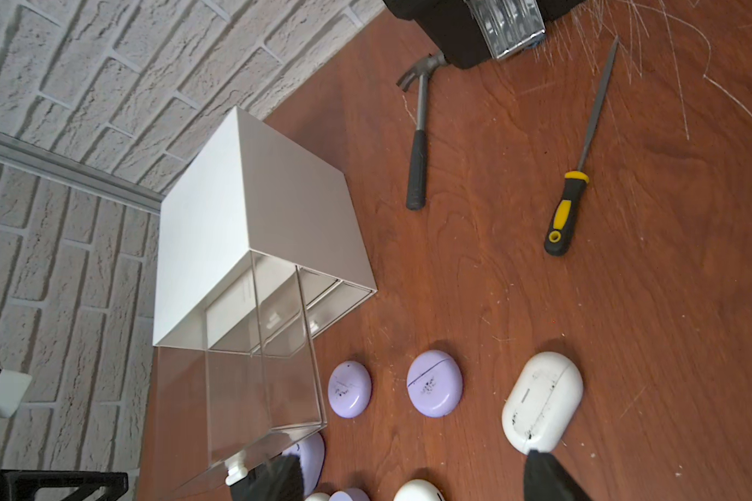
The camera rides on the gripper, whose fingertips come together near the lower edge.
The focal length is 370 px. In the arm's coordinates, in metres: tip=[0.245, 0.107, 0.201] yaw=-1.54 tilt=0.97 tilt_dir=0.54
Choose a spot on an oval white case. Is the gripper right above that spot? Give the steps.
Oval white case: pixel (544, 400)
Spot straight below the gripper: (586, 436)
Offset right in the picture ≈ -0.017 m
Offset up in the picture ≈ 0.021 m
Picture right, in the arm's axes = (cos(yaw), sin(yaw)) = (cos(-1.54), sin(-1.54)) = (0.031, -1.000)
Picture up, in the arm's axes = (-sin(yaw), cos(yaw)) = (1.000, 0.031)
Move = offset right · picture right + offset up · picture up = -0.017 · (0.031, -1.000) + 0.021 · (1.000, 0.031) = (0.020, 0.018) m
New position = tip + move = (0.245, 0.107) + (0.020, 0.018) = (0.265, 0.125) m
Distance to move = √(0.020² + 0.018²) = 0.027 m
Lined up (within 0.02 m)? 0.027 ≥ 0.02, so no
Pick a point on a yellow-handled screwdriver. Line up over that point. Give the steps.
Yellow-handled screwdriver: pixel (566, 215)
Spot straight below the gripper: (586, 436)
Offset right in the picture ≈ 0.009 m (measured parallel to the ground, though from here the point appears left of the landing spot)
Offset up in the picture ≈ 0.143 m
Picture right, in the arm's axes = (cos(yaw), sin(yaw)) = (cos(-1.54), sin(-1.54)) = (0.031, -1.000)
Picture up, in the arm's axes = (-sin(yaw), cos(yaw)) = (1.000, 0.031)
Move = offset right · picture right + offset up · picture up = 0.009 · (0.031, -1.000) + 0.143 · (1.000, 0.031) = (0.143, -0.005) m
New position = tip + move = (0.245, 0.107) + (0.143, -0.005) = (0.388, 0.102) m
Distance to move = √(0.143² + (-0.005)²) = 0.143 m
Already lined up (within 0.02 m)? 0.143 ≥ 0.02, so no
